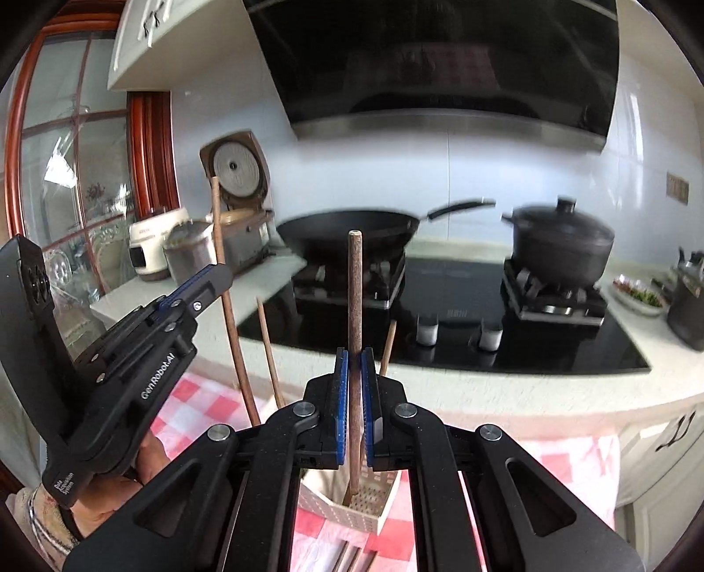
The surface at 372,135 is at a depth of 72.2 centimeters.
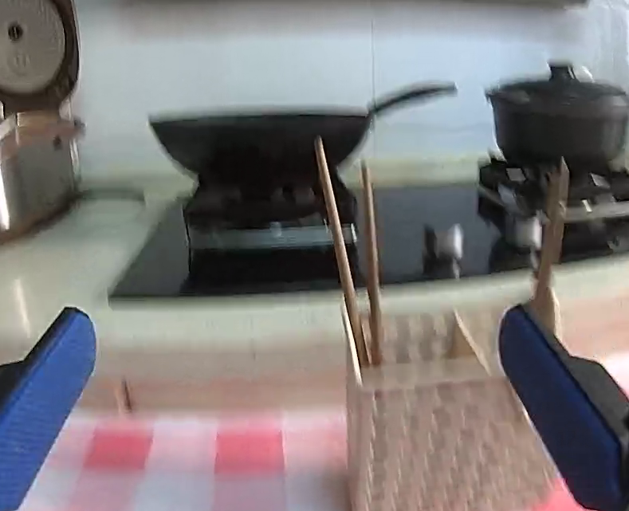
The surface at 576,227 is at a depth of 61.8 centimeters.
